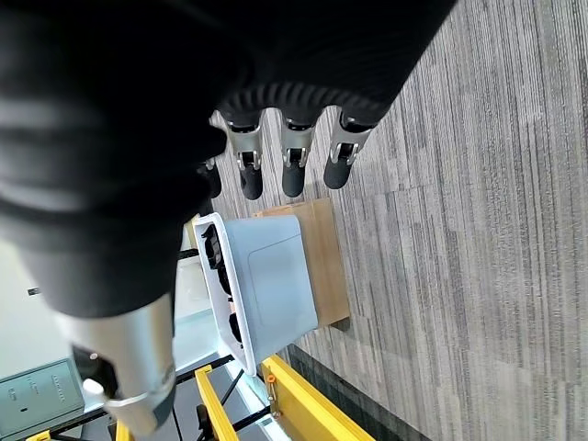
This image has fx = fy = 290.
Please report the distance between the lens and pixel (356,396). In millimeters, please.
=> About 1112 mm.
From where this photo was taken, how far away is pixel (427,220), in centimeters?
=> Its depth is about 67.5 cm.
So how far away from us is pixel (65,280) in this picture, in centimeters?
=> Roughly 5.6 cm.
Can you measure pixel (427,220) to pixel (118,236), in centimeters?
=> Somewhere around 72.4 cm.
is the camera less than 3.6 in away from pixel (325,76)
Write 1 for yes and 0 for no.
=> 1
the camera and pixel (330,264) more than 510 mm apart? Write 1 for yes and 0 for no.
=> 1
